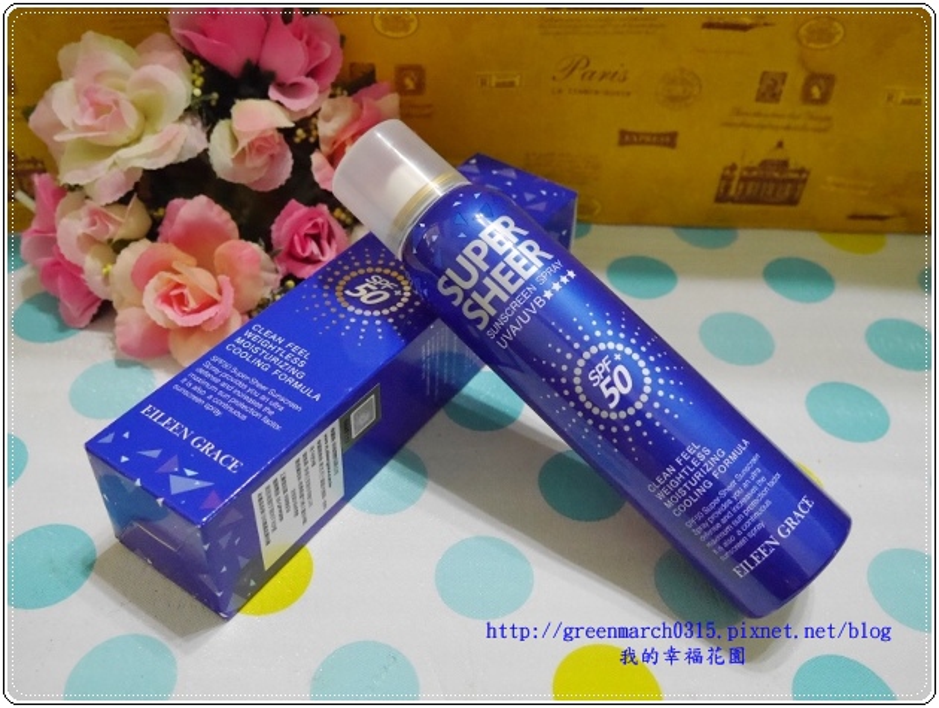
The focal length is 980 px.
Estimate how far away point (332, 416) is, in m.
0.331
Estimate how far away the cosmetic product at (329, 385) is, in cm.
35.5
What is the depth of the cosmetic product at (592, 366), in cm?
31.2
